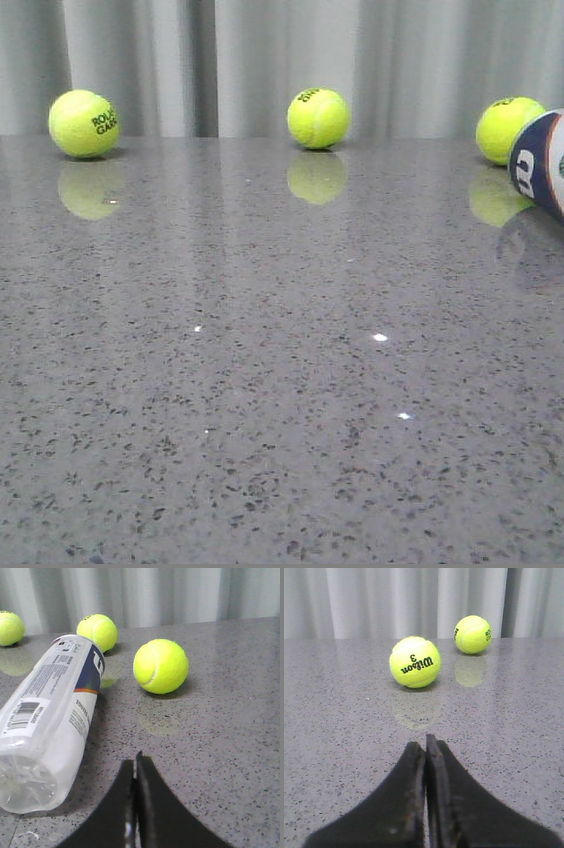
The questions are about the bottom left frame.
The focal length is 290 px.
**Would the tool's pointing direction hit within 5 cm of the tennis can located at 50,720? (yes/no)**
no

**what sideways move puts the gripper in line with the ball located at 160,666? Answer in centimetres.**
Maybe 2.8 cm to the right.

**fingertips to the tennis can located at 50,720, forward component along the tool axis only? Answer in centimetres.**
About 8.9 cm, forward only.

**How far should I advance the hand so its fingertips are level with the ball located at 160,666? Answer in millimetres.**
Approx. 218 mm.

